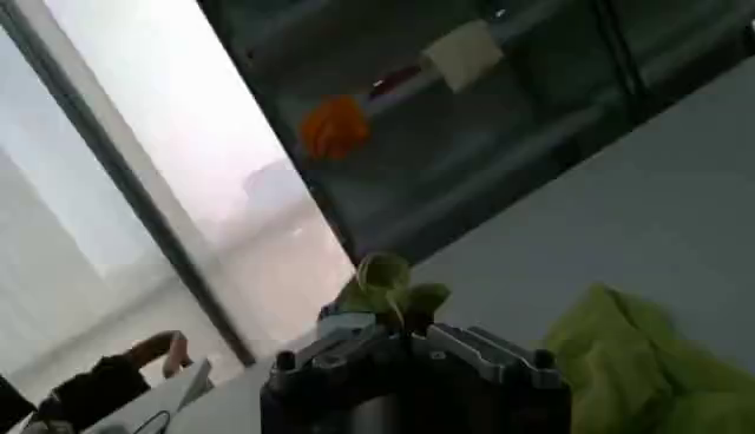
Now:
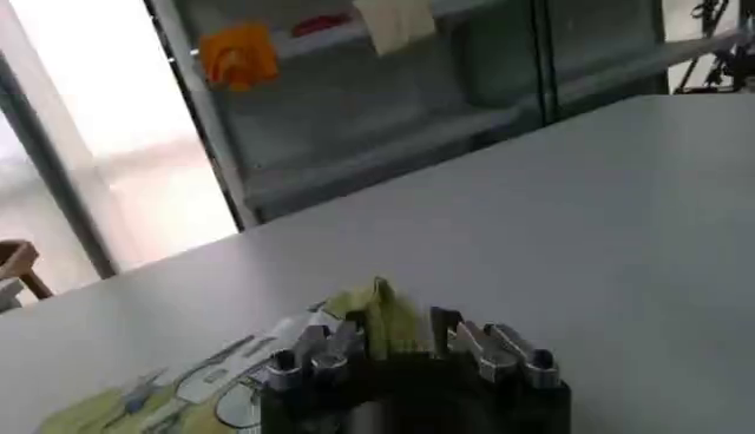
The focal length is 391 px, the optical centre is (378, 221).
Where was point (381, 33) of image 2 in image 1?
[453, 72]
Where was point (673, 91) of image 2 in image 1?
out of view
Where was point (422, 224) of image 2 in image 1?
[596, 227]
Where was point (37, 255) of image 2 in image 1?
[186, 340]
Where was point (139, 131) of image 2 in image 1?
[247, 215]
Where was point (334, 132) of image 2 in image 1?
[419, 174]
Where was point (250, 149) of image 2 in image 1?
[347, 208]
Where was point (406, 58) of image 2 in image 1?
[471, 89]
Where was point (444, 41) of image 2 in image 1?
[503, 64]
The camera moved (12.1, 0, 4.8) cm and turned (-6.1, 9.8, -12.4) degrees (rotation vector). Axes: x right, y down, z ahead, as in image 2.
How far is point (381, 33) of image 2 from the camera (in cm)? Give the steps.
In image 1: (453, 72)
Lens distortion: small
With the camera's turn undone = (453, 72) rotated by (6.1, -9.8, 12.4) degrees = (423, 40)
Disparity in x = 423 - 381 = 42 px
Pixels from centre = 423 - 378 = 45 px
Depth = (focal length * move right - pixels from centre * move ahead) / disparity = (391 * 12.1 - 45 * 4.8) / 42 = (4731.1 - 216) / 42 = 4515.1 / 42 = 107.5 cm
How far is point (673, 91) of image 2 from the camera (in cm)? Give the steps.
In image 1: out of view, so can't triangulate
Depth ≈ 186.5 cm
